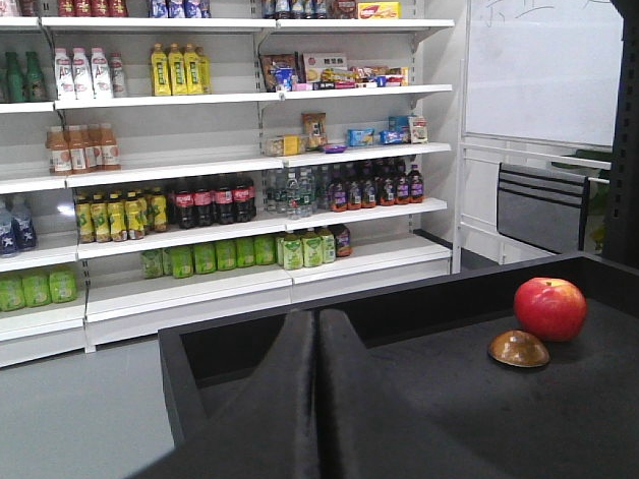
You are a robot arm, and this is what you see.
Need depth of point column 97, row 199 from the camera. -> 2.13 meters
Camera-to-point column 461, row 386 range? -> 0.62 meters
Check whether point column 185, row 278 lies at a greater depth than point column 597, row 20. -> yes
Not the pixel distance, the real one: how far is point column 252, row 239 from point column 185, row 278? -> 0.37 meters
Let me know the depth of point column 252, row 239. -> 2.52 meters
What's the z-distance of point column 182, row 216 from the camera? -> 2.29 meters
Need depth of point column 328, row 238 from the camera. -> 2.49 meters
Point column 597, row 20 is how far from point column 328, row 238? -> 1.42 meters
